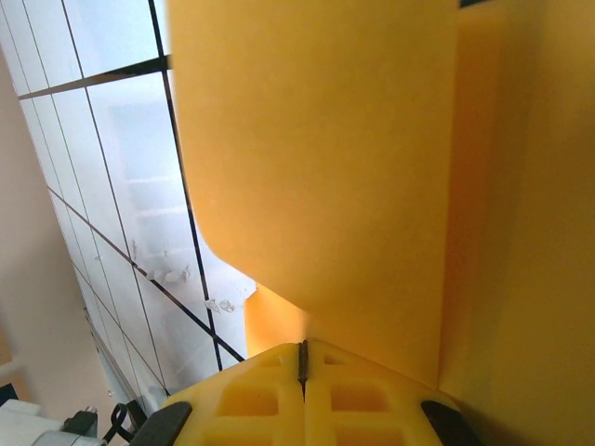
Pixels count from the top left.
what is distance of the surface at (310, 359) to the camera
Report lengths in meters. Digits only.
0.08
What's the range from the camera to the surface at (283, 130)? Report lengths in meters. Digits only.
0.08
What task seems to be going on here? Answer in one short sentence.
The gripper seems to be handling a folded sheet that looks like paper or card.
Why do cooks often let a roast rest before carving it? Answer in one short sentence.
Resting helps the meat hold on to its juices when it is cut.
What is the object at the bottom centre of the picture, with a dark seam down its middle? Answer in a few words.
The gripper's closed fingers
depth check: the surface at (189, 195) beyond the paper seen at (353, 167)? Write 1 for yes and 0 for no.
1
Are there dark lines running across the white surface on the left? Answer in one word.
Yes
